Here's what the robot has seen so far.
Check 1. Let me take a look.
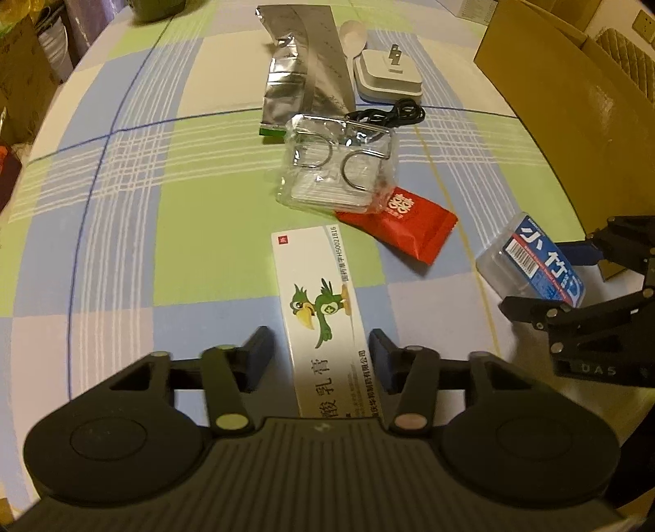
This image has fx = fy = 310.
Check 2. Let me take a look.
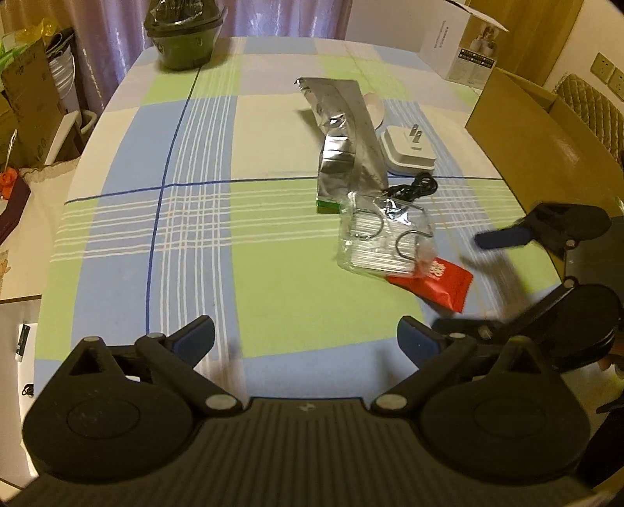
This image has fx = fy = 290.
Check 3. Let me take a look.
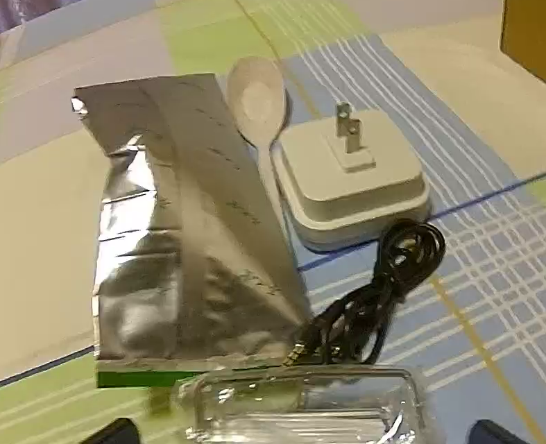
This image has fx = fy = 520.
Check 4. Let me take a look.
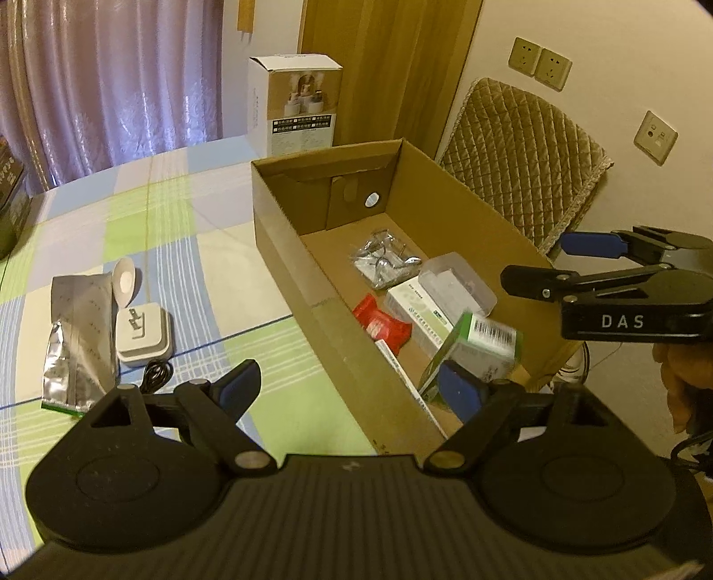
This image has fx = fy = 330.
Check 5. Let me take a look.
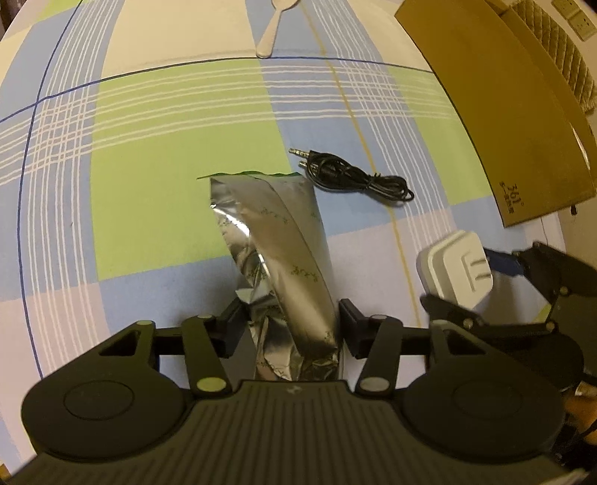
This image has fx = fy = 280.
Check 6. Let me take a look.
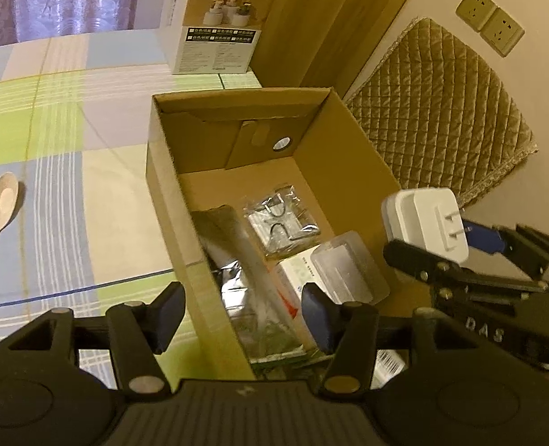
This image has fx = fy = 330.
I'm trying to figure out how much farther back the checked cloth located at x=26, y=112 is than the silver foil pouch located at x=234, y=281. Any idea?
roughly 6.9 cm
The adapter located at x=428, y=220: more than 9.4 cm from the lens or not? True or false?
true
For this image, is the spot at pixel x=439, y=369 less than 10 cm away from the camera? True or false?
true
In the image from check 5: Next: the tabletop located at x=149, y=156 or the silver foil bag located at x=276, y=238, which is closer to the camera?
the silver foil bag
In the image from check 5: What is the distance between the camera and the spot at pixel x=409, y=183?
roughly 22.5 cm
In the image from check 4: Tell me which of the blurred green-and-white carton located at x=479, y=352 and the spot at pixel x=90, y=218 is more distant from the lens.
the spot at pixel x=90, y=218
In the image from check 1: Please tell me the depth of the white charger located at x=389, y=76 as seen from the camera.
roughly 23.6 cm
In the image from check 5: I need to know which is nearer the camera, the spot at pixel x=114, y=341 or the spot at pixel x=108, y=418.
the spot at pixel x=108, y=418
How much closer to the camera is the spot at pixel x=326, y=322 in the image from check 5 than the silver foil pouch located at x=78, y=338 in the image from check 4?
13.3 cm
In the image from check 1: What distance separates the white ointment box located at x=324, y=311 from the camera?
roughly 15.2 cm
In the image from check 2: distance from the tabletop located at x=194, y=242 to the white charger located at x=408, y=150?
roughly 24.0 cm
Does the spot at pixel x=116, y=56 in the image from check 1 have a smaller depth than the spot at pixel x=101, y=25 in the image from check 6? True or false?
true
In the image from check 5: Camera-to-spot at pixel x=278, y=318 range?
roughly 11.8 cm
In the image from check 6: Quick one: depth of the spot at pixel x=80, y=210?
roughly 32.1 cm
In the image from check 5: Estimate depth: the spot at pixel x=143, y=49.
roughly 18.3 cm
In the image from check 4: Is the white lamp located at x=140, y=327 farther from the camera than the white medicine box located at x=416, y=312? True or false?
false
